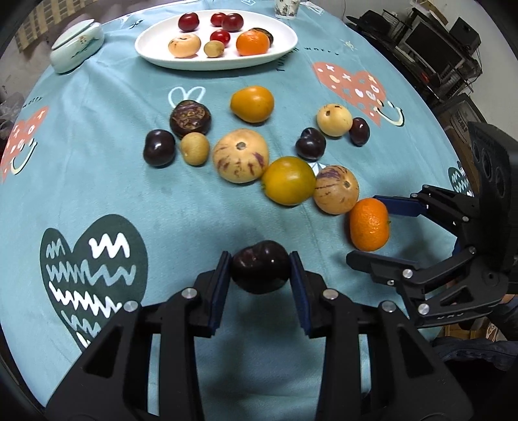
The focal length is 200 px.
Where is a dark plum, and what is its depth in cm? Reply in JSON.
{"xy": [260, 271], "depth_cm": 10.4}
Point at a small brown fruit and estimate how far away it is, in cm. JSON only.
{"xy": [194, 148], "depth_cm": 14.9}
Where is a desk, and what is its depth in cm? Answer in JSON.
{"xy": [96, 181], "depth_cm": 14.1}
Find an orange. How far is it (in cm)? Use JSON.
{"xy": [369, 223], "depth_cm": 13.7}
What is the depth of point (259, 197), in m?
0.164
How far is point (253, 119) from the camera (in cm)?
17.8
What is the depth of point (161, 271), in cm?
13.1
